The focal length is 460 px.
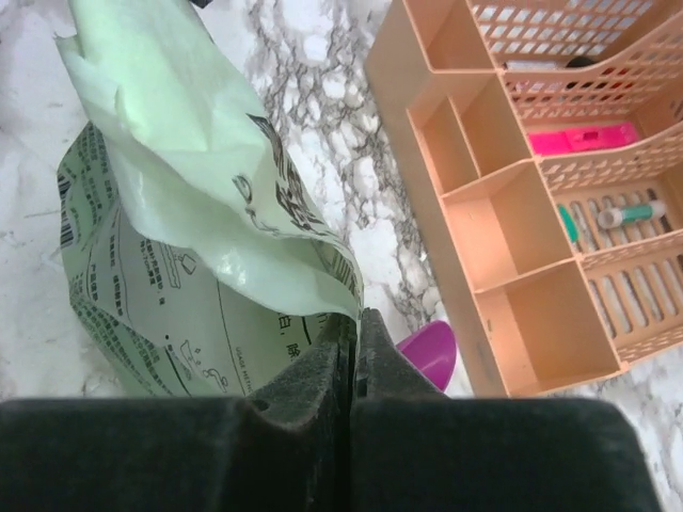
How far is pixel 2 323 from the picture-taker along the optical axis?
290mm

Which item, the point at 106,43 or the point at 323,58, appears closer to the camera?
the point at 106,43

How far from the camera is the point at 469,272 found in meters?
0.362

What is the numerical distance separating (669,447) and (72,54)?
0.504m

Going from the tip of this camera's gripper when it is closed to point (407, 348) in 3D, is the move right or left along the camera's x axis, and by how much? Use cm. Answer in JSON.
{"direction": "right", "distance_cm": 3.5}

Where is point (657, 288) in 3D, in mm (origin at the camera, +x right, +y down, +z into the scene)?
(322, 33, 444)

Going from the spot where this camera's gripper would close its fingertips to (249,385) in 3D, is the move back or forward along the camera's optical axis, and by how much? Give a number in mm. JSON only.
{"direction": "forward", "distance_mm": 26}

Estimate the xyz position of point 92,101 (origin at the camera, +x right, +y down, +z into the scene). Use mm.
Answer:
(-58, -36, 112)

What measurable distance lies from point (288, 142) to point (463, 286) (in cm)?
18.3

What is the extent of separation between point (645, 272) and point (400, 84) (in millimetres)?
313

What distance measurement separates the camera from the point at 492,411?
0.109ft

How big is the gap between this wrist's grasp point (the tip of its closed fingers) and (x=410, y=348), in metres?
0.154

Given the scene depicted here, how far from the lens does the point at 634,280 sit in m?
0.441

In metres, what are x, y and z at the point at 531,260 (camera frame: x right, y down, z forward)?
(0.151, 0.004, 0.356)

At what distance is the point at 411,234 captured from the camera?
1.278 feet

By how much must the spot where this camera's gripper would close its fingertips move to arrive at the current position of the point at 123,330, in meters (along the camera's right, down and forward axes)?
(-0.104, 0.013, 0.065)

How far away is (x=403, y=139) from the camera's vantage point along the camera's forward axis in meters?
0.391

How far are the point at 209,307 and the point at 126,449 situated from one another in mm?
150

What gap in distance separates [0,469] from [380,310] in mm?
331

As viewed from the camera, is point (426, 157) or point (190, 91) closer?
point (190, 91)

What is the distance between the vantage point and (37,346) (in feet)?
0.955

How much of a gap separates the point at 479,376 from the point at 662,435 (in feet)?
0.666

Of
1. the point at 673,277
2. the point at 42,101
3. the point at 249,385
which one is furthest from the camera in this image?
the point at 673,277

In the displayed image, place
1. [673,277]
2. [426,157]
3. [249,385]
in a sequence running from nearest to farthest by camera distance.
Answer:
1. [249,385]
2. [426,157]
3. [673,277]

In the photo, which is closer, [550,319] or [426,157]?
[550,319]

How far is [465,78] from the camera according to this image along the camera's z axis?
35.3 cm

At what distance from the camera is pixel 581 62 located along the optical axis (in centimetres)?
47.5
